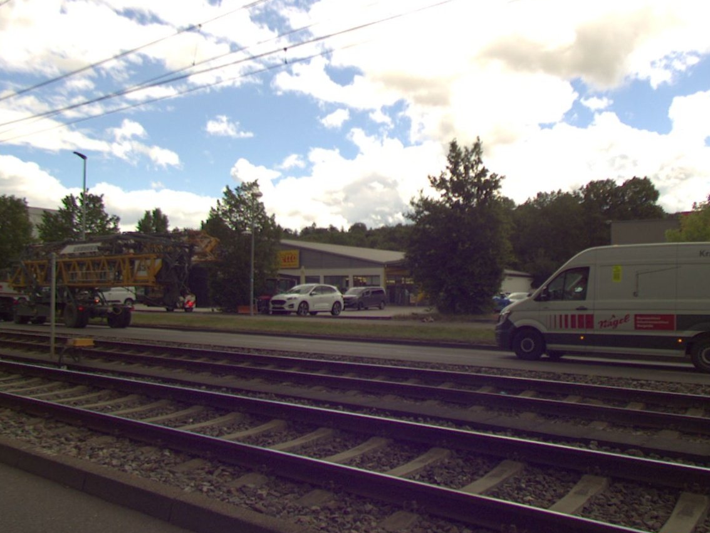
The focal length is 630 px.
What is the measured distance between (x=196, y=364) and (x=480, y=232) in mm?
15532

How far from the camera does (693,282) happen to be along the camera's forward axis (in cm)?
1193

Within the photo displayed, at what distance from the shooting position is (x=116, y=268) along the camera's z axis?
24.5 m

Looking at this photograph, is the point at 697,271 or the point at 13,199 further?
the point at 13,199

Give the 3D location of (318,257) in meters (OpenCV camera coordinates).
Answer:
(-3.81, -0.95, 66.92)

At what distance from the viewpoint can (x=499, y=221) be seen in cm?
2547

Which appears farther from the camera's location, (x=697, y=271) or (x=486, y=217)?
(x=486, y=217)

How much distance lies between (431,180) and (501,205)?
10.4 ft

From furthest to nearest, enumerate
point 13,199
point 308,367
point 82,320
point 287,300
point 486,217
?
point 13,199, point 287,300, point 486,217, point 82,320, point 308,367

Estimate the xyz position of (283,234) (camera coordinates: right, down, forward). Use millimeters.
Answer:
(-4090, -1817, 36147)

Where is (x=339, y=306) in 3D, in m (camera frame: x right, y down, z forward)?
(-0.80, 2.10, 33.67)

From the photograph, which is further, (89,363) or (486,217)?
(486,217)

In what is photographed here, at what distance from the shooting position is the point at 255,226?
35.1m

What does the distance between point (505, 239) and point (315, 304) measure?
10606 mm

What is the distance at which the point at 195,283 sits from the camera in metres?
22.8

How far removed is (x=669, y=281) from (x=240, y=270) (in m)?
25.2

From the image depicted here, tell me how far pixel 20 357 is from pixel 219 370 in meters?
4.55

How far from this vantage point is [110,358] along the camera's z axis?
40.8 feet

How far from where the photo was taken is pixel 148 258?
23.2 metres

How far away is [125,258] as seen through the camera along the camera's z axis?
24083 mm

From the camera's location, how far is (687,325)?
11.9 meters

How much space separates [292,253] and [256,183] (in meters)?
32.9

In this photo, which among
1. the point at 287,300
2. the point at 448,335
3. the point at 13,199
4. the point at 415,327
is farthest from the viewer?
the point at 13,199
